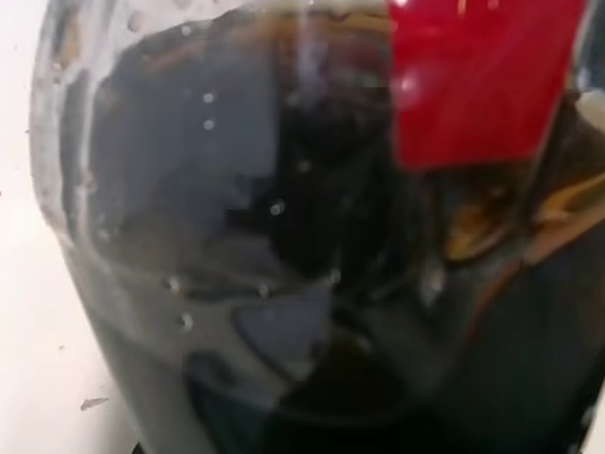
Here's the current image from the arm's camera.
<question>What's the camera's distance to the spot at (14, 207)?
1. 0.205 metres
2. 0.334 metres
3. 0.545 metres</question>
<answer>1. 0.205 metres</answer>
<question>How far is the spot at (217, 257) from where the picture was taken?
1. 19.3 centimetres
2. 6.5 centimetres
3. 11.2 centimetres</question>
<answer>3. 11.2 centimetres</answer>
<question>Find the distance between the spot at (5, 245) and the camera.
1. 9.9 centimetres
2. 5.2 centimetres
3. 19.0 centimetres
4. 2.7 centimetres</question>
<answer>3. 19.0 centimetres</answer>
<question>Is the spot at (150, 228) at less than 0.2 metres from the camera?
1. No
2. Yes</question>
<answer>2. Yes</answer>
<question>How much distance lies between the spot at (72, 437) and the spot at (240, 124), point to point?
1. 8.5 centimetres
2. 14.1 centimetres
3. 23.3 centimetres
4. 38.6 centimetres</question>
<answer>1. 8.5 centimetres</answer>
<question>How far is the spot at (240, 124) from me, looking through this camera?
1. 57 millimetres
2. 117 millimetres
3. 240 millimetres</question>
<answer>2. 117 millimetres</answer>
